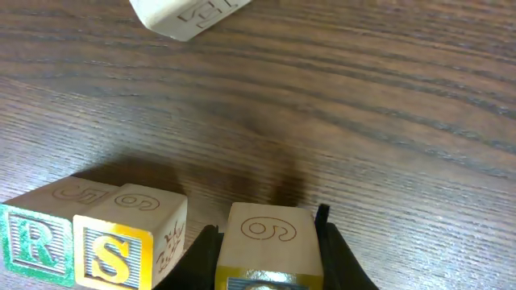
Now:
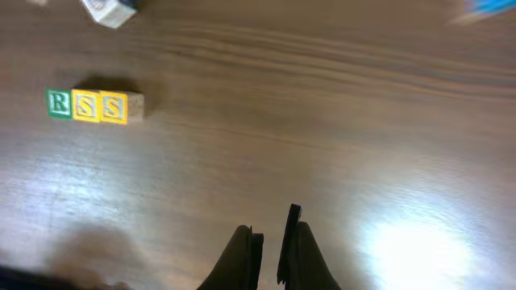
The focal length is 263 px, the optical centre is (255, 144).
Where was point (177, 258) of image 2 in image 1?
out of view
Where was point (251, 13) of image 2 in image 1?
out of view
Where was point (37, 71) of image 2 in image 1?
out of view
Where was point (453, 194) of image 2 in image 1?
out of view
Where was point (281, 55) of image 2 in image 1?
out of view
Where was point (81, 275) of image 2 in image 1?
out of view
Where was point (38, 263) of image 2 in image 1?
out of view
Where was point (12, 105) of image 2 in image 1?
out of view
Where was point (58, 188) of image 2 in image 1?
out of view
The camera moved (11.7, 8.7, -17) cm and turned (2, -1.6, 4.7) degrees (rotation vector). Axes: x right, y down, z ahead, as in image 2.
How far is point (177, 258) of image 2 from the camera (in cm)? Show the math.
In image 1: out of view, so can't triangulate
Depth by eye ≈ 32.3 cm
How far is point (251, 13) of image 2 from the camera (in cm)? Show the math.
In image 1: out of view, so can't triangulate
Depth by eye ≈ 25.3 cm
